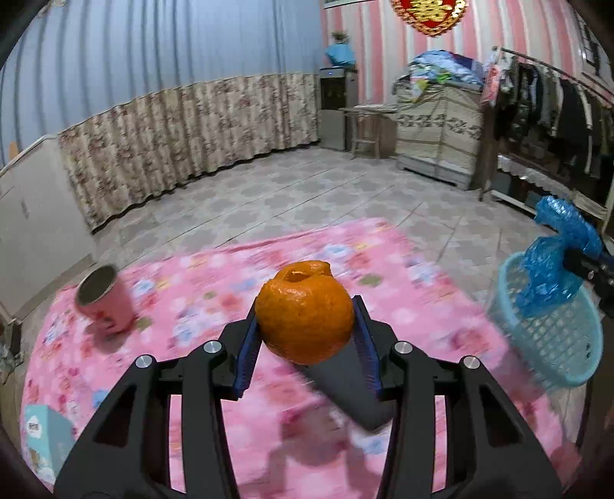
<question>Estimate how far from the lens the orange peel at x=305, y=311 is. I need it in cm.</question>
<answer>about 9 centimeters</answer>
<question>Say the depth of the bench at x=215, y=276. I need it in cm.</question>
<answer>about 31 centimeters</answer>
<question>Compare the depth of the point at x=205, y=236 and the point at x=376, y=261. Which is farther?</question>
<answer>the point at x=205, y=236</answer>
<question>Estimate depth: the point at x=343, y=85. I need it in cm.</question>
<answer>about 220 centimeters</answer>
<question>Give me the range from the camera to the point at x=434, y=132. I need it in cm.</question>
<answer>about 162 centimeters</answer>
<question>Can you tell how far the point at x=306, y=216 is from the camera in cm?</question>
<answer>about 140 centimeters</answer>
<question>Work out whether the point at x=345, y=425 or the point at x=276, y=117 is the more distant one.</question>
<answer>the point at x=276, y=117</answer>
